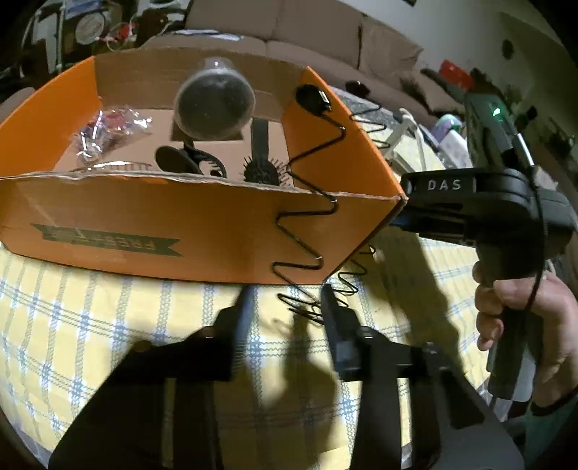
From where the picture was taken, pixel (254, 285) is about 14.6 cm away.
From where the picture was taken, pixel (279, 275) is about 13.8 cm away.
From where the picture was taken, pixel (286, 193) is about 7.4 cm away.
From where the picture was taken, pixel (324, 270) is about 14.0 cm away.
